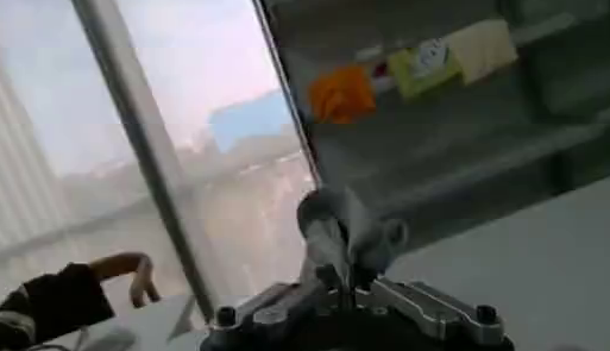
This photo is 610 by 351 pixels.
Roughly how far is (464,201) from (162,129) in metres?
1.350

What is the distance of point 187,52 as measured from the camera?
1.743 meters

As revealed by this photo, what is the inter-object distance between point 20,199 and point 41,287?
494 mm

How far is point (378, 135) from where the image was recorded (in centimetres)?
157.0

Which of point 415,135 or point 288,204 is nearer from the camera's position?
point 415,135

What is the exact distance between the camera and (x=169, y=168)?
5.953ft

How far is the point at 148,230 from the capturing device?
6.075ft

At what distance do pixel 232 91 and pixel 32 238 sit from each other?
1.149m

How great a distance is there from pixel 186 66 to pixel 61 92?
1.841ft

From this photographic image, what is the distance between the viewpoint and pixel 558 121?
143.1 centimetres

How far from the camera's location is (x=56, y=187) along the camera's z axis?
1816 mm

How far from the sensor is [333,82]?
1.167 metres

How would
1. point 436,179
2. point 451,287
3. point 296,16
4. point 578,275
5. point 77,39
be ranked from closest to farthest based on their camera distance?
1. point 578,275
2. point 451,287
3. point 436,179
4. point 296,16
5. point 77,39

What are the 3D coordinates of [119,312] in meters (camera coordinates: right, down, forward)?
(-0.838, 0.619, 1.797)

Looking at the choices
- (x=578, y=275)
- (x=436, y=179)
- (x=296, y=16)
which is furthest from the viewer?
(x=296, y=16)

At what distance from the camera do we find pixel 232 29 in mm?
1726

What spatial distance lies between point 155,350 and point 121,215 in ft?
4.335

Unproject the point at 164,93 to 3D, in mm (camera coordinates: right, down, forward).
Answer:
(-624, -365, 1770)

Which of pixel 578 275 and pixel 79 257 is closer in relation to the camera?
pixel 578 275

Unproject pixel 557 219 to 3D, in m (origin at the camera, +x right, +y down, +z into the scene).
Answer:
(0.407, 0.071, 0.614)

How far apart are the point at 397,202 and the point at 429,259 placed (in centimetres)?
57.3

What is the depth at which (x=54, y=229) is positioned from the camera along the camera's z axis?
184.1 centimetres

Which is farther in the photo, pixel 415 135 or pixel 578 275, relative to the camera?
pixel 415 135
